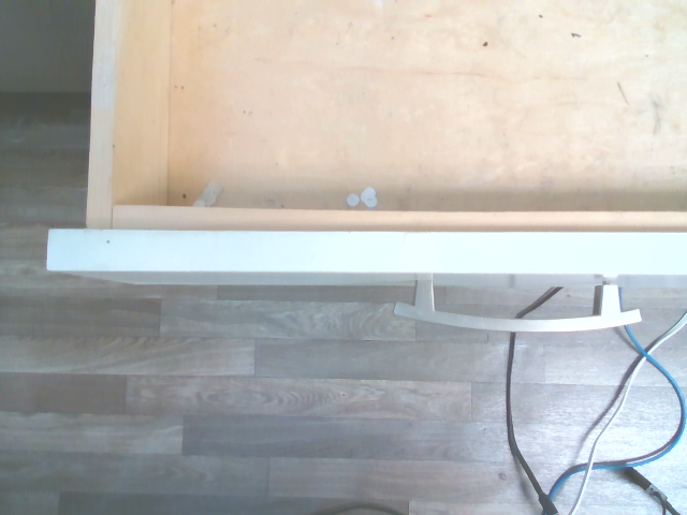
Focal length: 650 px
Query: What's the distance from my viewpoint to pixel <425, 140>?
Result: 0.455m.
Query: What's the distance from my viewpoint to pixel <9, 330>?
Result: 1.128m.
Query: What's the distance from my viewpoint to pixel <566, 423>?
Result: 1.094m.
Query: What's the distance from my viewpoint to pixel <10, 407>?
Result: 1.121m.
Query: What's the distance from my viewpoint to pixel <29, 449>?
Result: 1.116m.
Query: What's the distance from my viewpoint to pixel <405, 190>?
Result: 0.452m.
